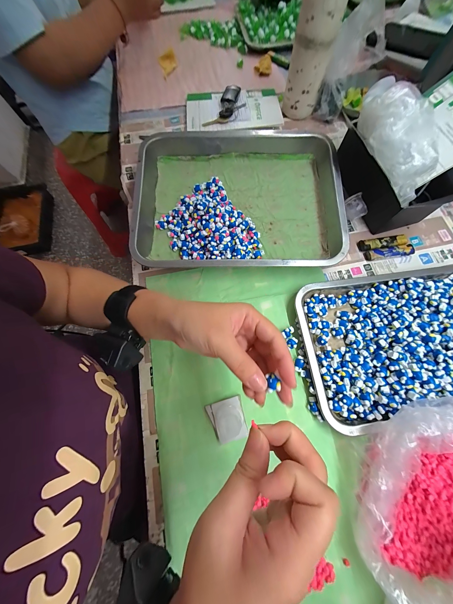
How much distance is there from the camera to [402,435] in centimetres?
22.7

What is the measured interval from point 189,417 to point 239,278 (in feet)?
0.729

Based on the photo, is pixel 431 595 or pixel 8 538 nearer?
pixel 8 538

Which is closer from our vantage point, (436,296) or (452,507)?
(452,507)

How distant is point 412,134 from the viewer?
295 millimetres

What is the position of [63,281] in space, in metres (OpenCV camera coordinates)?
(-0.211, -0.027, 0.267)

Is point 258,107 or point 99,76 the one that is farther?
point 99,76

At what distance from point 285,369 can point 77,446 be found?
17.7 centimetres

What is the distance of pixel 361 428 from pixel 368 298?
0.188 m

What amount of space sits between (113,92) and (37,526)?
1.143 meters

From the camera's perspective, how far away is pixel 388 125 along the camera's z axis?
0.955 ft

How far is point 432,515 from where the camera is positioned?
0.232 meters

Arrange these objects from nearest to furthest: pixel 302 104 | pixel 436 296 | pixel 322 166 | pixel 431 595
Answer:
pixel 431 595, pixel 436 296, pixel 322 166, pixel 302 104

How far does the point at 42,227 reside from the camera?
1454 mm

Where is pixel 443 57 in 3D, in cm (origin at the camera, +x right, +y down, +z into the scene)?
(36.3, -40.9, 34.5)

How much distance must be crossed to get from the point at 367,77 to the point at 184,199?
514mm

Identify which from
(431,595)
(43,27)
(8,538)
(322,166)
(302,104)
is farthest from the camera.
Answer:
(43,27)

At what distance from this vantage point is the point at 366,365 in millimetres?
288

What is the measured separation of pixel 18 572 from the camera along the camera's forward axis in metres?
0.126

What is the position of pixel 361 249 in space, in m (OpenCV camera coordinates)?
(0.239, -0.092, 0.366)

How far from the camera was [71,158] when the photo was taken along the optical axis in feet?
2.609

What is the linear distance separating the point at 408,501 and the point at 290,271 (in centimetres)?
32.3

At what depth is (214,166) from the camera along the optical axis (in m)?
0.415
